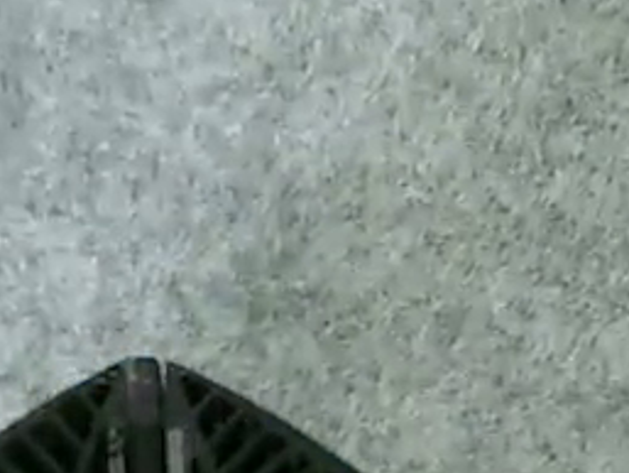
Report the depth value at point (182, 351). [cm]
14.9 centimetres.
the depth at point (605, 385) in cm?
16.4 centimetres.
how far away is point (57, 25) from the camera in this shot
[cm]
14.1 centimetres.
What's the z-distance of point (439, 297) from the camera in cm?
15.7 centimetres.
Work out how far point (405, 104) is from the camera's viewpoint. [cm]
15.3 centimetres.
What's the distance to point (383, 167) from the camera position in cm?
15.3 centimetres.
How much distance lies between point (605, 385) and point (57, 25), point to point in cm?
9.2 centimetres.
